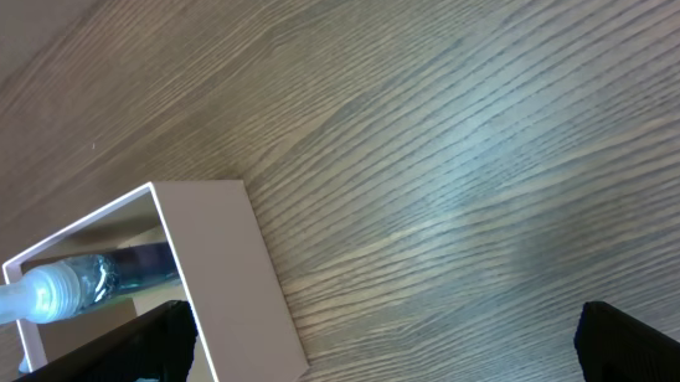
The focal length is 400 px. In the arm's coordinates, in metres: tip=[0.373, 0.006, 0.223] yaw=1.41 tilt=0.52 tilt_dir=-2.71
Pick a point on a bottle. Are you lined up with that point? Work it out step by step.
Bottle: at (67, 287)
Going straight down, the gripper lands at: (471, 222)
Error right in the picture ~ -0.282 m
Error up in the picture ~ -0.049 m
Picture right, in the arm's axes = (cos(yaw), sin(yaw)) = (cos(1.41), sin(1.41)) = (0.160, 0.987)
Picture up, in the arm's axes = (-sin(yaw), cos(yaw)) = (-0.987, 0.160)
Move = error right * picture right + error up * picture up = -0.282 * (0.160, 0.987) + (-0.049) * (-0.987, 0.160) = (0.003, -0.286) m
Target = tip + move = (0.373, 0.006) + (0.003, -0.286) = (0.376, -0.280) m
Distance to move = sqrt(0.003**2 + (-0.286)**2) = 0.286 m
Lined up (within 0.02 m)? 0.286 >= 0.02, so no
